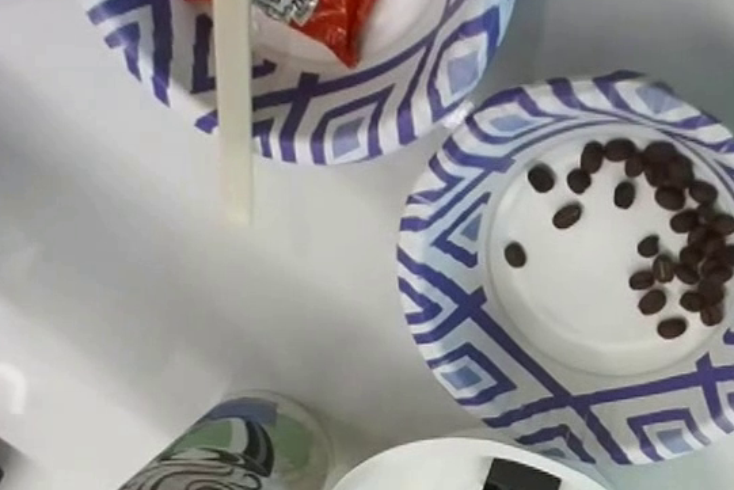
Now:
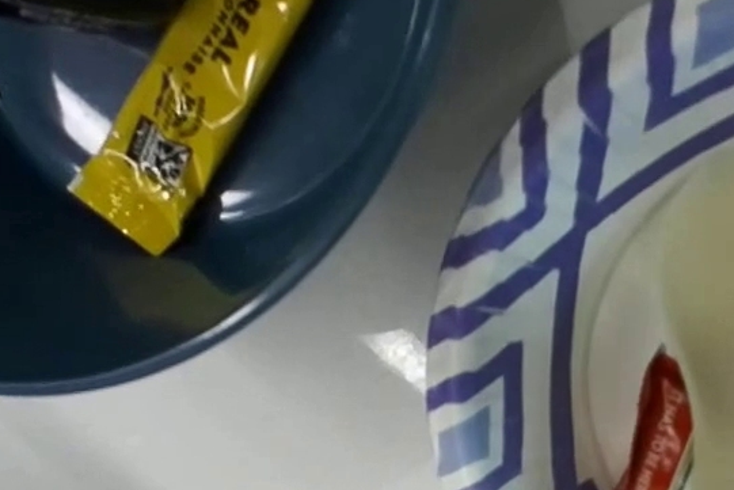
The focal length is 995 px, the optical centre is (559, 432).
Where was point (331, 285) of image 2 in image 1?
out of view
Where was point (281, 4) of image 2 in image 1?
out of view
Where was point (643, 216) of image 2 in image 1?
out of view
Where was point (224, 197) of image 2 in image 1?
out of view
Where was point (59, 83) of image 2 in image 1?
out of view
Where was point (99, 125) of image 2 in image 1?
out of view
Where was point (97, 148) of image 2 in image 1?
out of view
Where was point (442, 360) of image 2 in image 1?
out of view
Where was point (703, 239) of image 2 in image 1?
out of view
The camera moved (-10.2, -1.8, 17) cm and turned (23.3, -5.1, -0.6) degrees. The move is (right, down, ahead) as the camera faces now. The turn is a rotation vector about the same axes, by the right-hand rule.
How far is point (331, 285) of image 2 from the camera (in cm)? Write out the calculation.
Match in image 1: out of view, so can't triangulate
Depth: about 22.8 cm
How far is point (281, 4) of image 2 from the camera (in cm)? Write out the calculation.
Match in image 1: out of view, so can't triangulate
Depth: about 20.7 cm
